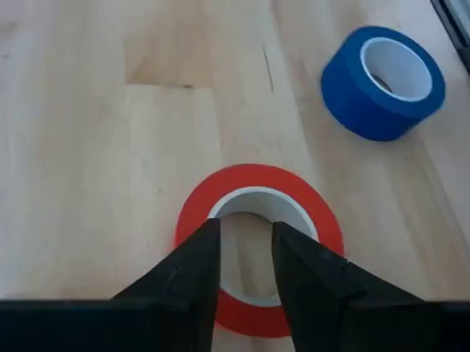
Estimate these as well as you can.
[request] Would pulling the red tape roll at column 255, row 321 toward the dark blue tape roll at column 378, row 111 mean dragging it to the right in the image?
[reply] Yes.
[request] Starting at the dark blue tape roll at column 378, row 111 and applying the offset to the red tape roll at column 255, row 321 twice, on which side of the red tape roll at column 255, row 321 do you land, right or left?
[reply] Left.
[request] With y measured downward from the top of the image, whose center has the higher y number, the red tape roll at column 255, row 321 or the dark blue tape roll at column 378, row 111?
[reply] The red tape roll.
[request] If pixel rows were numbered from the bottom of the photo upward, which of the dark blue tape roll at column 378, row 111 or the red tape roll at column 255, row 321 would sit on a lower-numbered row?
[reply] The red tape roll.
